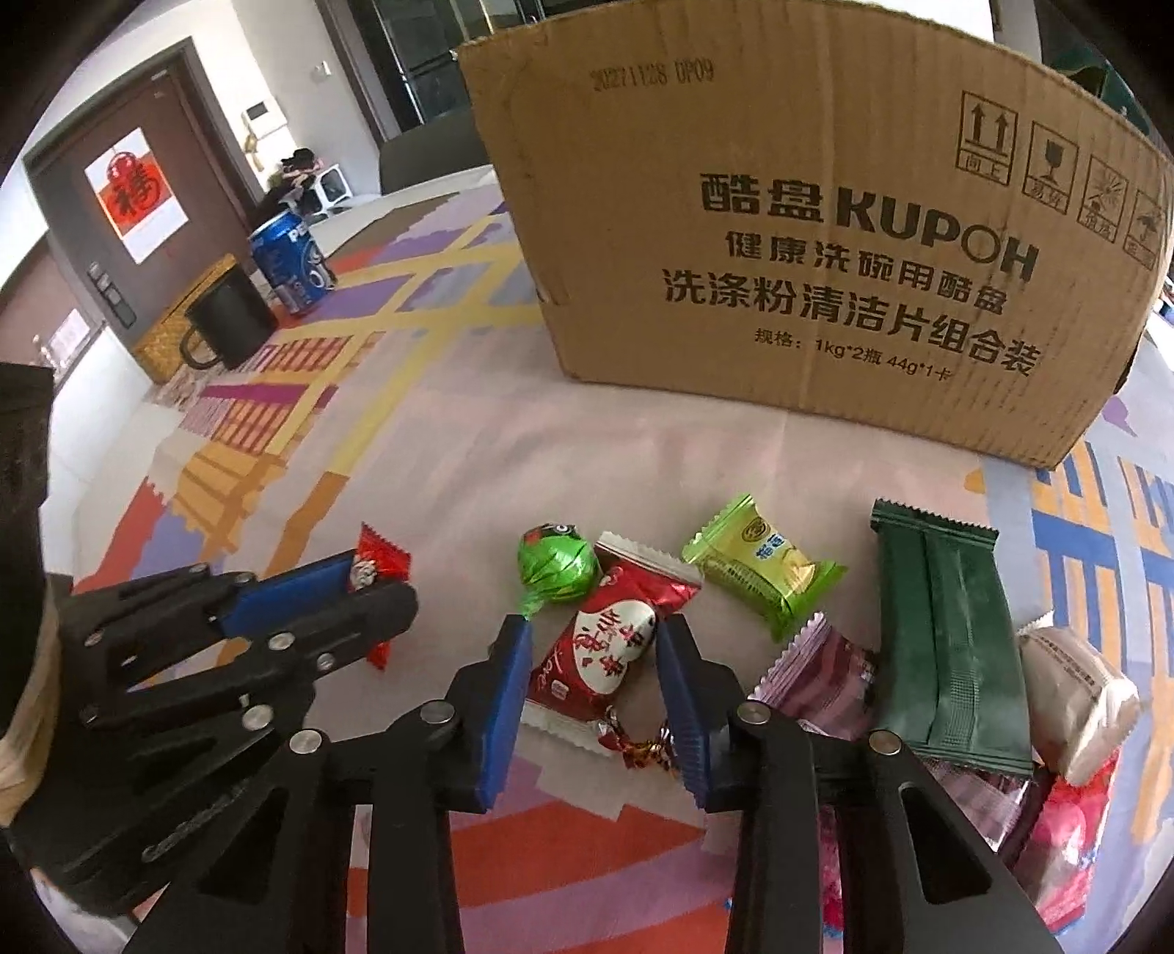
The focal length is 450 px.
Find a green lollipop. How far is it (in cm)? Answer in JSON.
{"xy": [555, 562], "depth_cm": 12.9}
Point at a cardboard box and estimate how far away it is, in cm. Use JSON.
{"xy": [808, 221], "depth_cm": 9.6}
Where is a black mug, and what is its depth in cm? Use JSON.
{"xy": [224, 323], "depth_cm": 32.2}
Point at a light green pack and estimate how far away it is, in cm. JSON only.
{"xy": [760, 569], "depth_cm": 12.0}
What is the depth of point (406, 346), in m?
0.26
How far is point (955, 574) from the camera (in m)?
0.10
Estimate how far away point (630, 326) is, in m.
0.16
